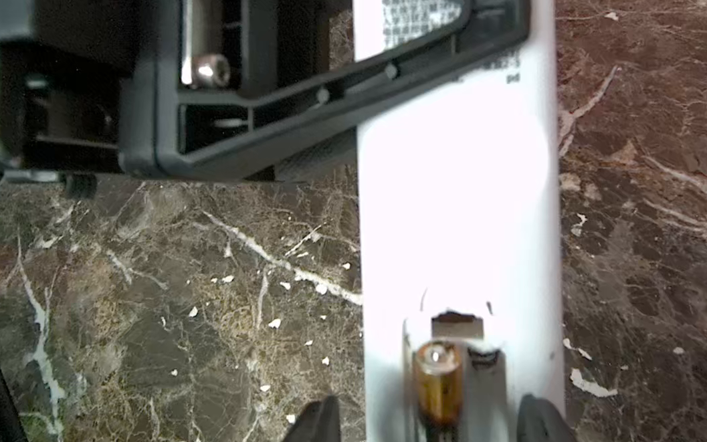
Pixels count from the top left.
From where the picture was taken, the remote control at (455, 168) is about 10.0 cm away.
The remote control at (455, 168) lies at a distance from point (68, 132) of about 7.9 cm.
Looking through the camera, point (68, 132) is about 9.7 cm away.
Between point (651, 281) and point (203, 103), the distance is 22.0 cm.
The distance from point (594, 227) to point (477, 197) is 17.0 cm.
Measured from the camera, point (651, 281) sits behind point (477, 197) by 11.1 cm.
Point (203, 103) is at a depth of 9.5 cm.
